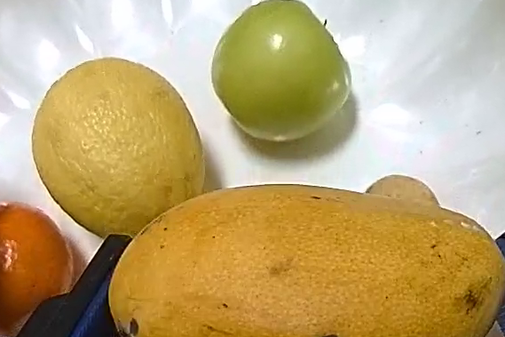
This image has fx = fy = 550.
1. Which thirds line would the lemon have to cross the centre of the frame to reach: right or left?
Right.
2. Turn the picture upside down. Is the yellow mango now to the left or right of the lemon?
Left.
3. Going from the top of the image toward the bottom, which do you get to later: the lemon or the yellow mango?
The yellow mango.
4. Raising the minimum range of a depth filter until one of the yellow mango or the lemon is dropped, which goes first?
The yellow mango.
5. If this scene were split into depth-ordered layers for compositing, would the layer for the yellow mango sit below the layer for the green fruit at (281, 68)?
No.
